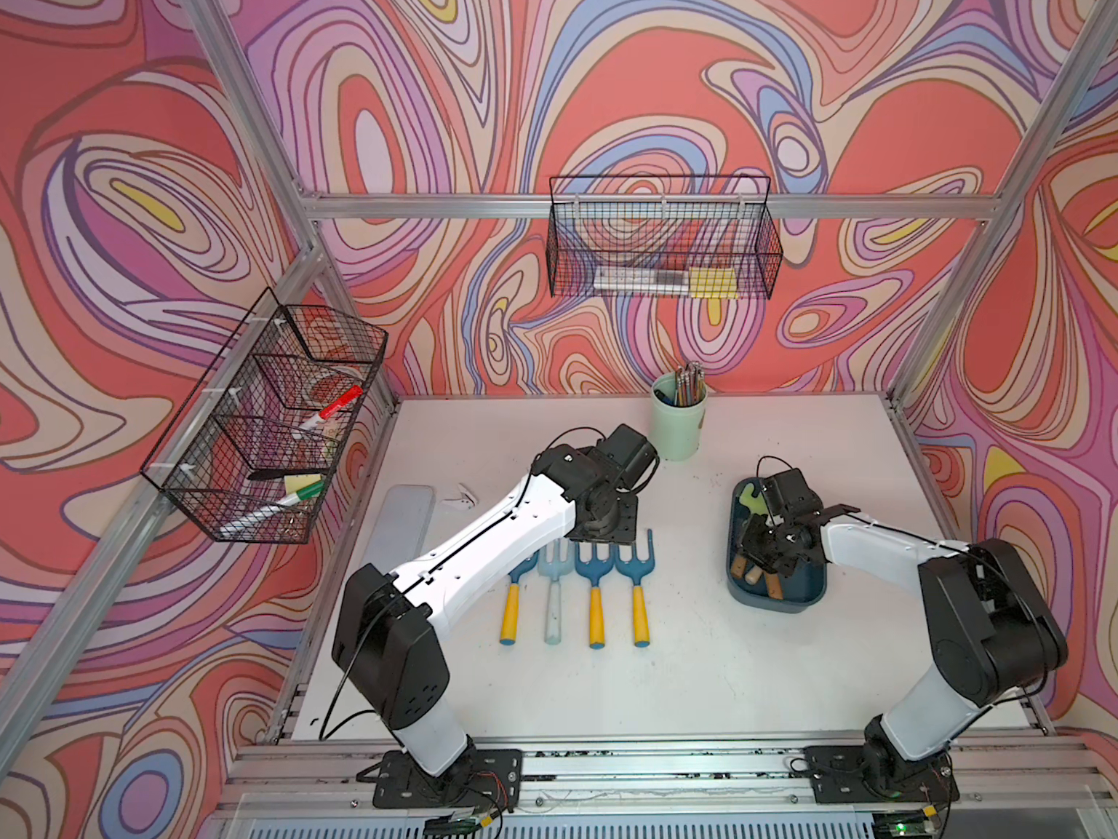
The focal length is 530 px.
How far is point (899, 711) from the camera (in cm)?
62.8
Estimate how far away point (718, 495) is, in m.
1.076
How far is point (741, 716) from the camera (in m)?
0.820
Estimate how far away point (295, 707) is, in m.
0.828
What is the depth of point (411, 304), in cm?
107.9
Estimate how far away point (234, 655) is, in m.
0.772
